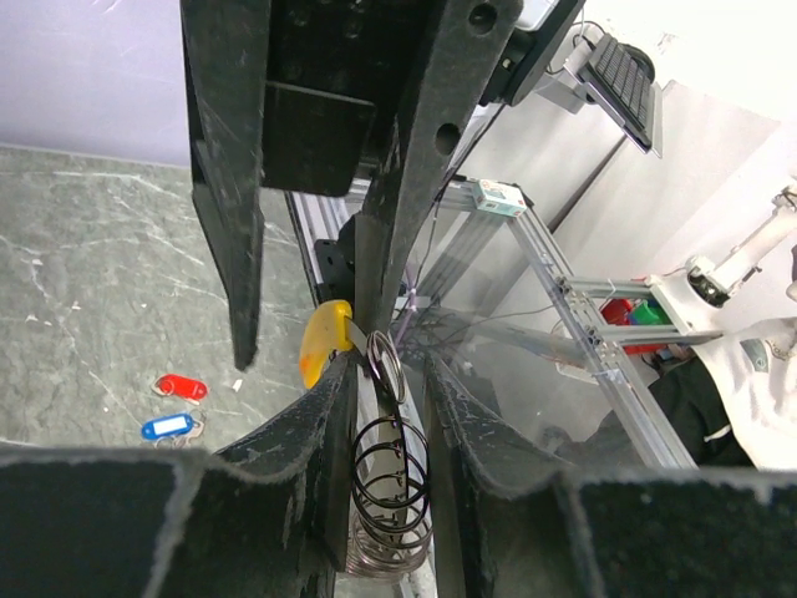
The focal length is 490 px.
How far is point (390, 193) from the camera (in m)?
0.159
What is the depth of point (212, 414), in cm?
52.5
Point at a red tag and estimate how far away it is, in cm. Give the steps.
Position in the image: (189, 389)
Endpoints: (157, 381), (206, 394)
Size in the image = √((206 − 157)² + (394 − 381)²) = 51 px
Real size ≈ 5.3 cm
Depth = focal length × real size ÷ size in the image = 490 × 5.3 ÷ 51 = 50.9 cm
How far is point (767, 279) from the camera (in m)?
1.218
